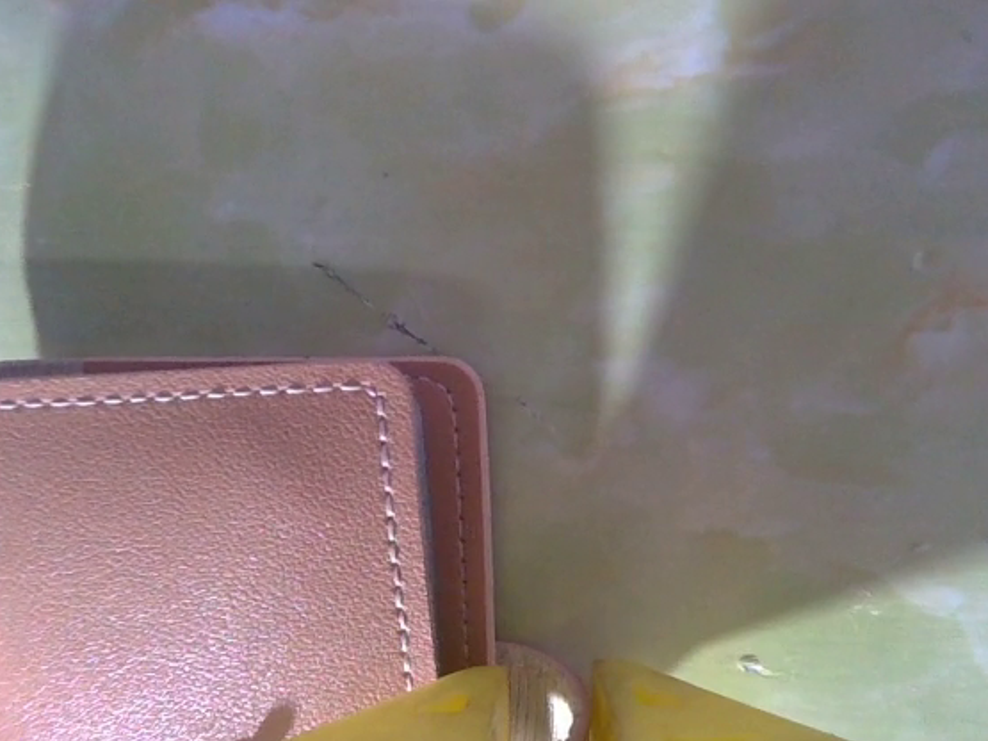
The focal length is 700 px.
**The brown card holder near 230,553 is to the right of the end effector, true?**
No.

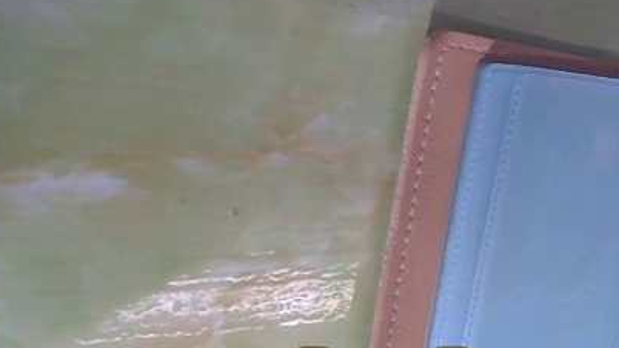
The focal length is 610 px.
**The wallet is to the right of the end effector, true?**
Yes.

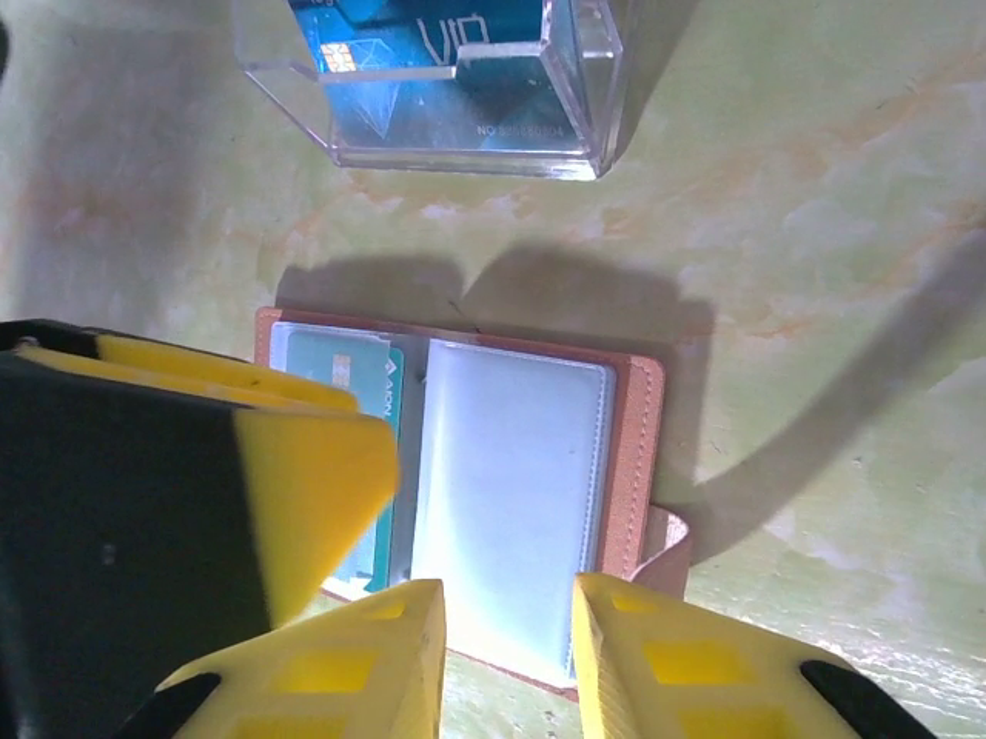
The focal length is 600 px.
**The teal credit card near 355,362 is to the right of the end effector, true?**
No.

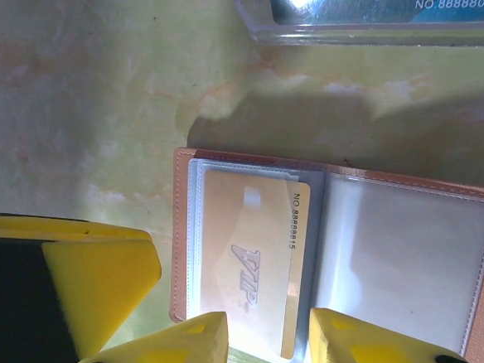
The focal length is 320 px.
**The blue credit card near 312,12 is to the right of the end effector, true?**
Yes.

